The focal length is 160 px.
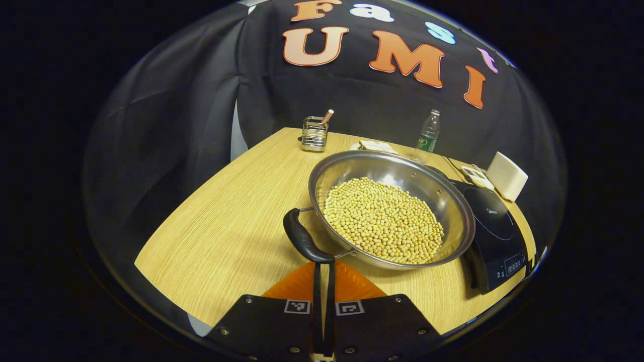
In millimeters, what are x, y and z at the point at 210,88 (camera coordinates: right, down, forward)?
(-510, -492, 462)

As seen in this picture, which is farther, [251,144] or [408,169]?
[251,144]

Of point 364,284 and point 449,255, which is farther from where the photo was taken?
point 449,255

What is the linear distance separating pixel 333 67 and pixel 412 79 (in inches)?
13.88

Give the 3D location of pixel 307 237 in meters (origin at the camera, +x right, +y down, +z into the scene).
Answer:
(-0.014, 0.054, 0.135)

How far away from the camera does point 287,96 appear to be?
0.69 meters

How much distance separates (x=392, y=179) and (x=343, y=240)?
23.5 centimetres

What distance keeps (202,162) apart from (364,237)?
0.74 metres

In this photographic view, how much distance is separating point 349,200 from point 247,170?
25.4 centimetres

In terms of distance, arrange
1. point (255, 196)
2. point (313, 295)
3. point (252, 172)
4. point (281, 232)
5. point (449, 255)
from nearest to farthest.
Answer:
point (313, 295) < point (449, 255) < point (281, 232) < point (255, 196) < point (252, 172)

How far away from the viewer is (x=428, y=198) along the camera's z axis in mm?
281

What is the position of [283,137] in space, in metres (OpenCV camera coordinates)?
(-0.147, -0.195, 0.561)

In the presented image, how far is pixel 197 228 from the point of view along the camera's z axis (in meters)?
0.20

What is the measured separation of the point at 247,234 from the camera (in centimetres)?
21.2

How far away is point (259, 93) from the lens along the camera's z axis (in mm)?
669

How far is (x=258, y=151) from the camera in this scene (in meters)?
0.45

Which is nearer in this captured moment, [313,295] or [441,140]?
[313,295]

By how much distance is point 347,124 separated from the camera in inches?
28.26

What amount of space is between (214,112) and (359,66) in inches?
27.09

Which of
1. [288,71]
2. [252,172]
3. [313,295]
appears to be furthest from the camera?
[288,71]

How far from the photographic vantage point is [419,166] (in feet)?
0.97

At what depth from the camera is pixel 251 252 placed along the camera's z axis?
18.7cm

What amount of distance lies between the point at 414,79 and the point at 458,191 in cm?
60.1
